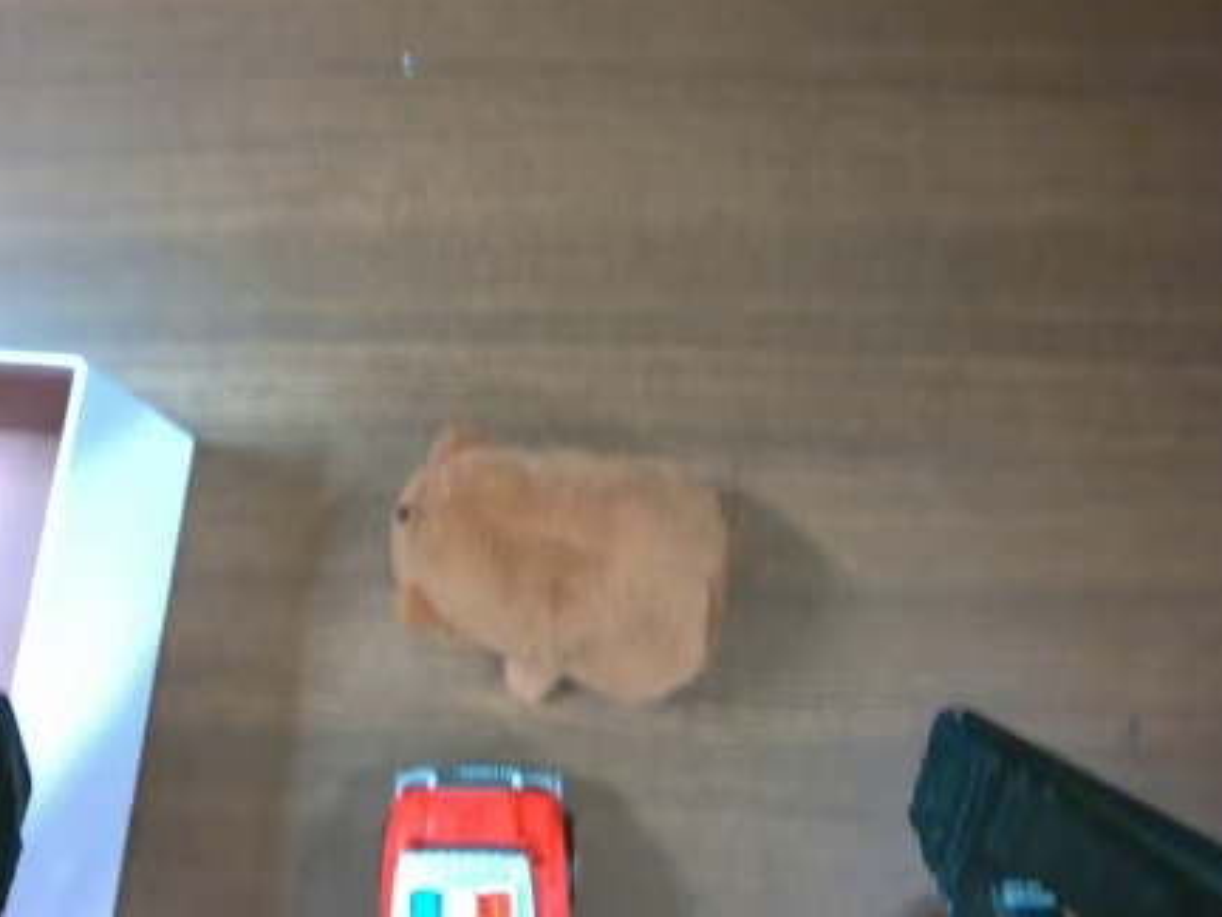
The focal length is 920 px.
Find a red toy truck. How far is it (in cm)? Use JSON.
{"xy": [479, 850], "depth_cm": 26.4}
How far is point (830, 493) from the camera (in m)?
0.34
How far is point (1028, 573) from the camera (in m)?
0.33
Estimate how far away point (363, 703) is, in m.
0.34
